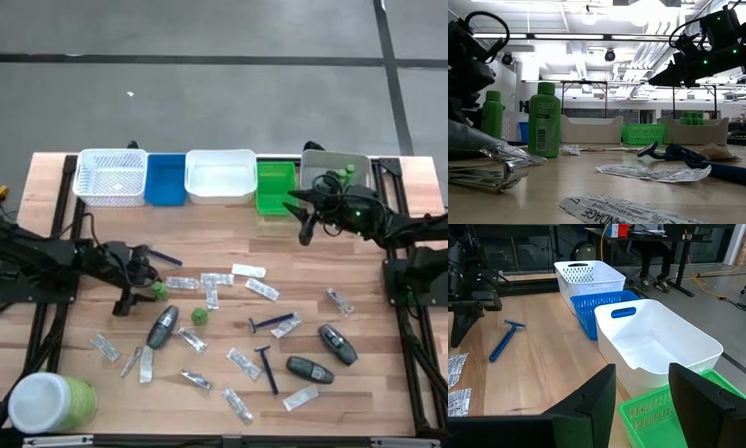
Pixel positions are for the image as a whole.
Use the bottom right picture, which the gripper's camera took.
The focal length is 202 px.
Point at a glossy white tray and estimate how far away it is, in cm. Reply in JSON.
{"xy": [659, 345], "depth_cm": 41.7}
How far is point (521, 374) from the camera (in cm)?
32.5
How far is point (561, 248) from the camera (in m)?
3.535
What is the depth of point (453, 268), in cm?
35.0
